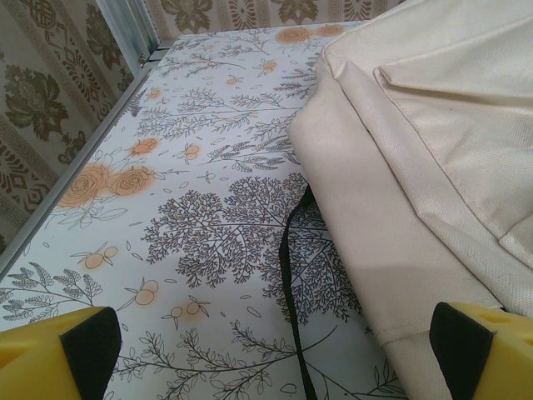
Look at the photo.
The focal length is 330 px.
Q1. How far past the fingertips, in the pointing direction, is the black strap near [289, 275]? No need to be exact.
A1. roughly 7 cm

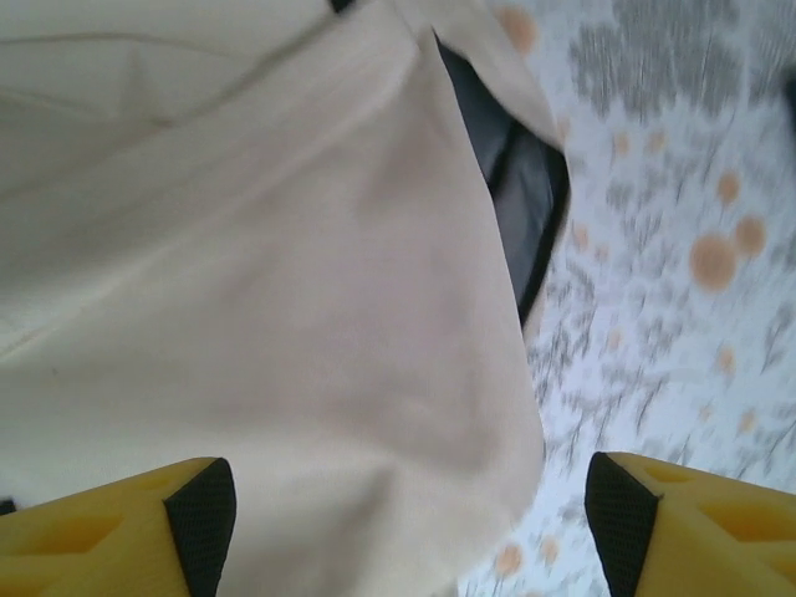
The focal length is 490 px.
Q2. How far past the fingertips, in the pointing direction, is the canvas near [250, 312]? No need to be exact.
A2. roughly 10 cm

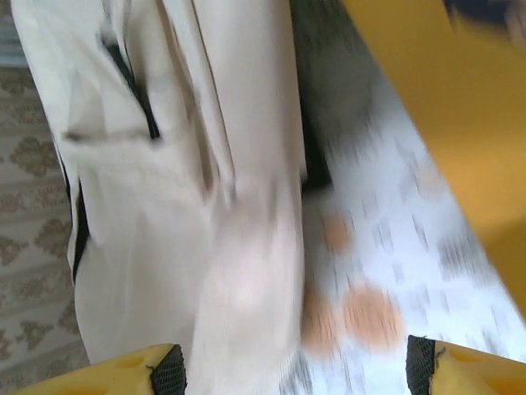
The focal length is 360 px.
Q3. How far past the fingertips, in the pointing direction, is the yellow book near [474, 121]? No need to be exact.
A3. roughly 2 cm

